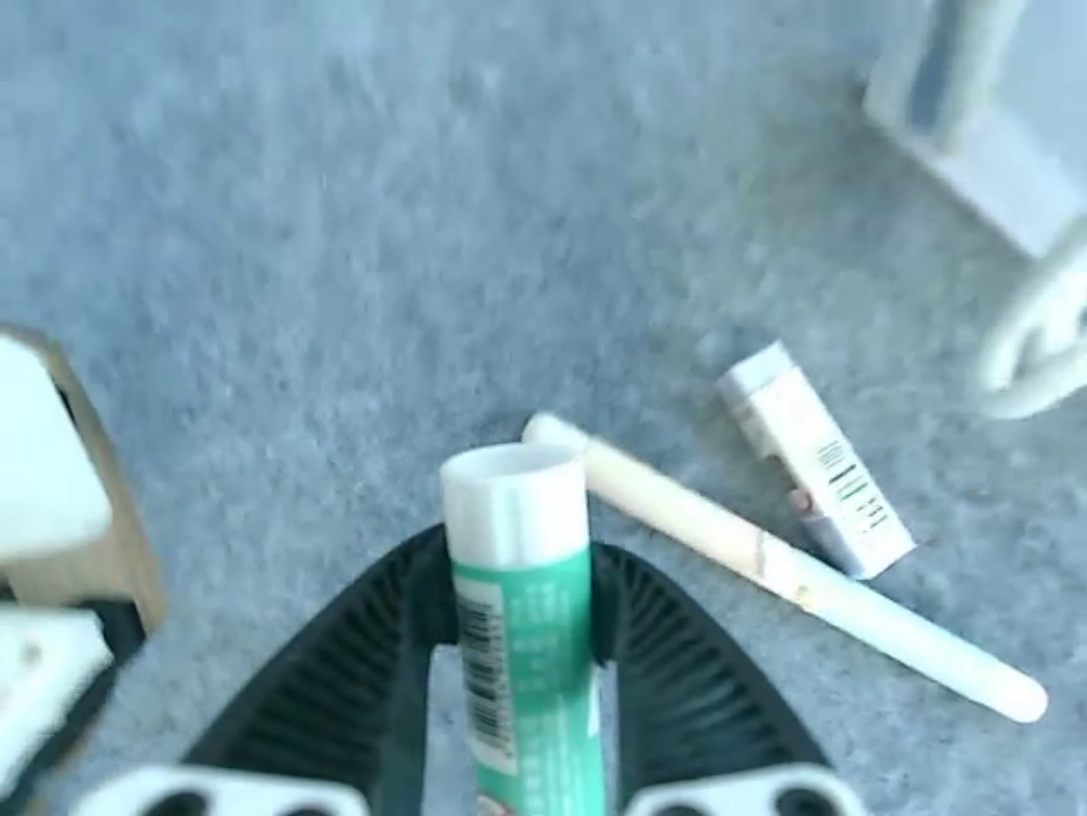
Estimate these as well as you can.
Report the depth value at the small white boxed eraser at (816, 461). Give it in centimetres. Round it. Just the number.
18
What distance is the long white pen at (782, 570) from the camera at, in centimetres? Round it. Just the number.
18
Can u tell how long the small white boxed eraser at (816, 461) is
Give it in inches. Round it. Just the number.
2
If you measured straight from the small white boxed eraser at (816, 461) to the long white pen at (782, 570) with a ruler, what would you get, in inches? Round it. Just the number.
1
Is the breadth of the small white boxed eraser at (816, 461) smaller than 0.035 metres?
yes
